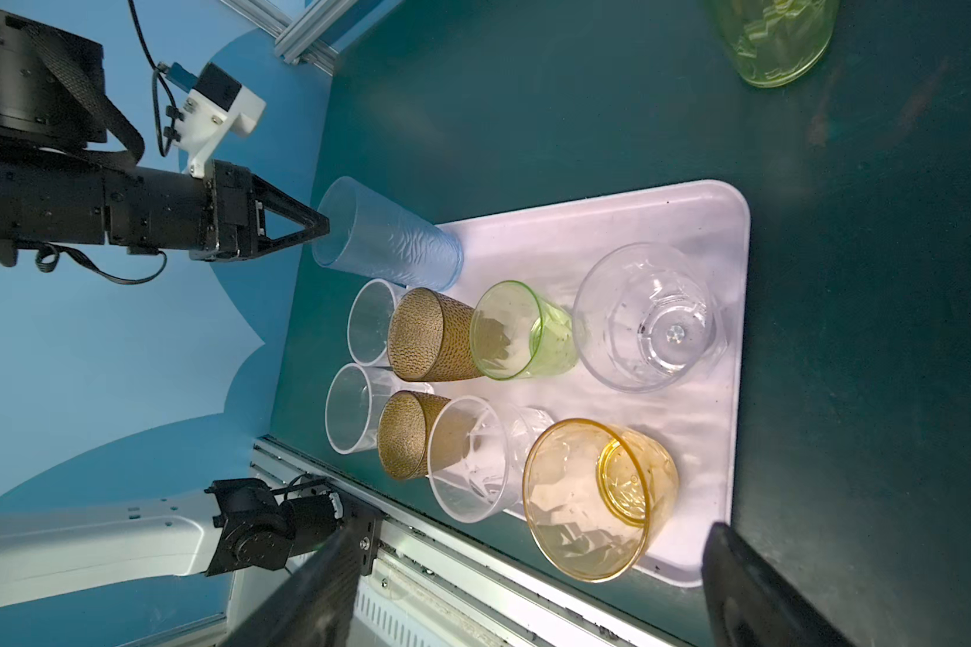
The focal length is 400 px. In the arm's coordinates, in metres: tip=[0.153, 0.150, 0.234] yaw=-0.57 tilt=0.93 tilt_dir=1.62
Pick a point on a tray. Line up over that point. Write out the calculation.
Tray: pixel (539, 247)
Going straight down, the gripper lands at: (719, 467)
Offset right in the image ≈ -0.142 m
Offset up in the image ≈ 0.190 m
Image right, in the arm's axes = (cos(yaw), sin(yaw)) = (cos(-0.57), sin(-0.57)) = (0.842, -0.540)
Image up, in the arm's axes = (-sin(yaw), cos(yaw)) = (0.540, 0.842)
Move = offset right × image right + offset up × image up = -0.142 × (0.842, -0.540) + 0.190 × (0.540, 0.842) = (-0.017, 0.237) m
Target = tip + move = (0.153, 0.150) + (-0.017, 0.237) = (0.136, 0.387) m
Length of the move = √((-0.017)² + 0.237²) = 0.238 m
Lined up before moving (within 0.02 m)? 0.238 ≥ 0.02, so no
